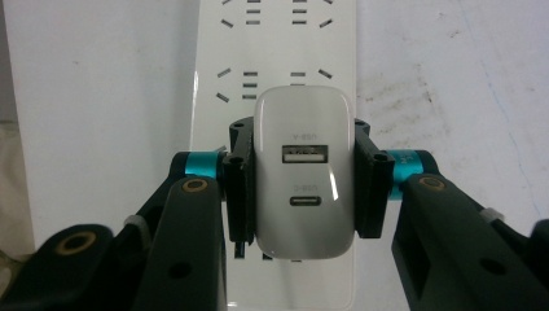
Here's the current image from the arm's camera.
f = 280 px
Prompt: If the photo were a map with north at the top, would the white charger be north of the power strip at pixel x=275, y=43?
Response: No.

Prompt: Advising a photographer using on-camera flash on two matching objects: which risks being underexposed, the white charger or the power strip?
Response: The power strip.

